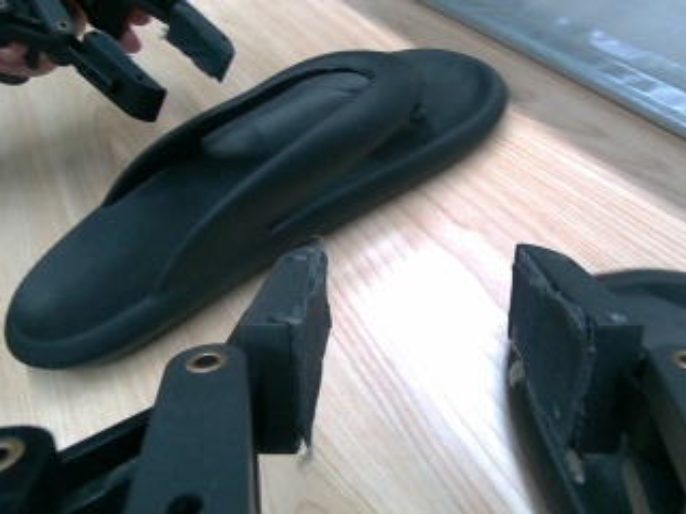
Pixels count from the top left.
Measured from the camera, the closer of the spot at x=86, y=474 and the spot at x=489, y=46 is the spot at x=86, y=474.
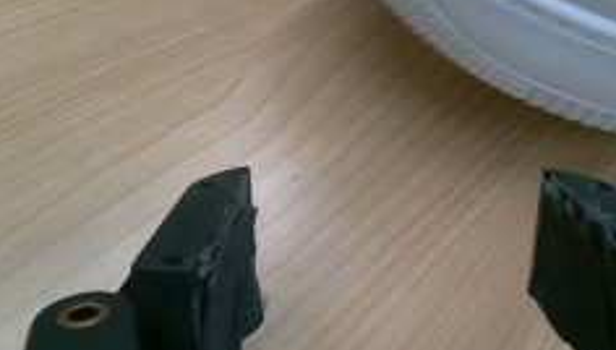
Measured from the camera, the closer of the spot at x=552, y=137 and the spot at x=298, y=319 is the spot at x=298, y=319.
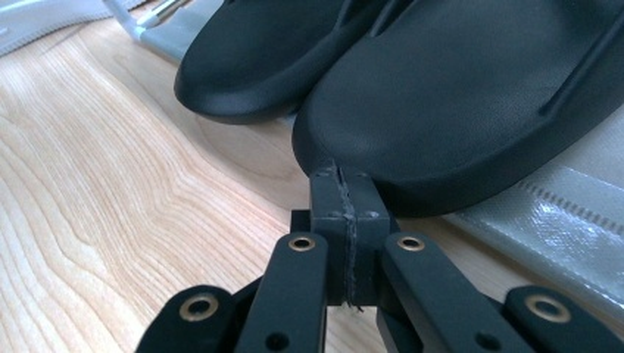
Measured from the camera, the closer of the spot at x=30, y=34 and the spot at x=78, y=328 is the spot at x=78, y=328.
